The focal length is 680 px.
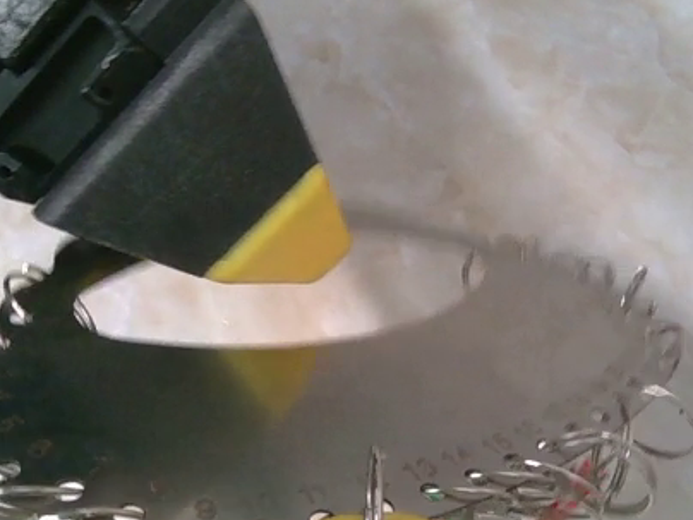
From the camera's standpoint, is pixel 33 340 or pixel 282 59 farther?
pixel 282 59

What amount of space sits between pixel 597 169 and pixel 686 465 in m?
0.124

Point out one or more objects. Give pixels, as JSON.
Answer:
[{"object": "keyring", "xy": [374, 505]}]

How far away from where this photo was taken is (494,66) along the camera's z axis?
0.312 metres

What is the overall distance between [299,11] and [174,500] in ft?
0.950

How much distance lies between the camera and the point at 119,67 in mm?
129

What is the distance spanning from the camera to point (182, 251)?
143mm

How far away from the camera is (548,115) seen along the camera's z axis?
0.296m

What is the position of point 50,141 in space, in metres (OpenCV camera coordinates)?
(-0.058, -0.023, 0.135)

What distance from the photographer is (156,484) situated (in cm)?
9.9

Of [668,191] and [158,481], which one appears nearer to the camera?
[158,481]

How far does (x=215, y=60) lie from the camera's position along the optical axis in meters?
0.130

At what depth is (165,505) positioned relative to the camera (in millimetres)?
98

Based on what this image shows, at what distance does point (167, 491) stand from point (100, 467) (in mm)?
10

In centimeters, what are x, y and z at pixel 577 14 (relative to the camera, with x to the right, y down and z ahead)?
(10.9, -11.5, 31.8)

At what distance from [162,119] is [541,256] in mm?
180

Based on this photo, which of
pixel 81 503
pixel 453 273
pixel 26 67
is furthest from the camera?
pixel 453 273

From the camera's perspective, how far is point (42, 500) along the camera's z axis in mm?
94
